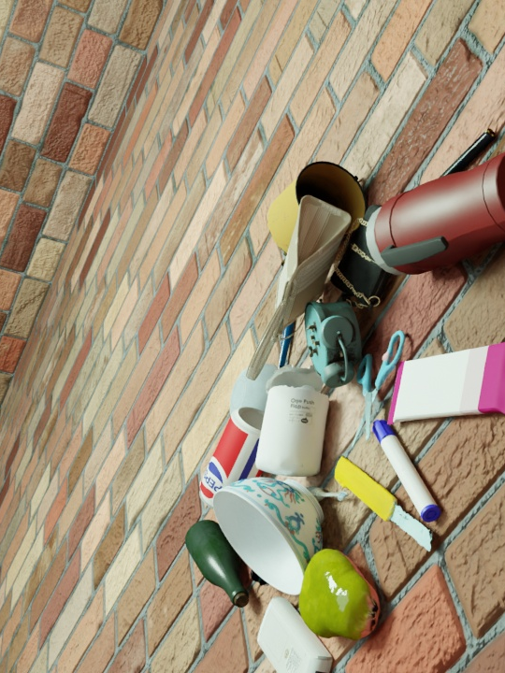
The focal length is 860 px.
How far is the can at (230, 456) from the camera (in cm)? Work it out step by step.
Opposite edges: (256, 409), (208, 507)
True size across the view ≈ 14.5 cm
Size in the image = √((256 - 208)² + (507 - 409)²) = 109 px
Distance from the camera = focal length × true size / size in the image = 860 × 14.5 / 109 = 114.4 cm
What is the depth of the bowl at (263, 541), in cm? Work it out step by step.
Opposite edges: (285, 481), (285, 594)
True size across the view ≈ 12.7 cm
Size in the image = 594 - 481 = 113 px
Distance from the camera = focal length × true size / size in the image = 860 × 12.7 / 113 = 96.7 cm
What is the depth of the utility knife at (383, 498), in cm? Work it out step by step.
Opposite edges: (336, 465), (431, 541)
True size across the view ≈ 12.5 cm
Size in the image = √((431 - 336)² + (541 - 465)²) = 122 px
Distance from the camera = focal length × true size / size in the image = 860 × 12.5 / 122 = 88.1 cm
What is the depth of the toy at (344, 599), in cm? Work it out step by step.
Opposite edges: (330, 548), (330, 637)
True size across the view ≈ 8.9 cm
Size in the image = 637 - 548 = 89 px
Distance from the camera = focal length × true size / size in the image = 860 × 8.9 / 89 = 86.0 cm
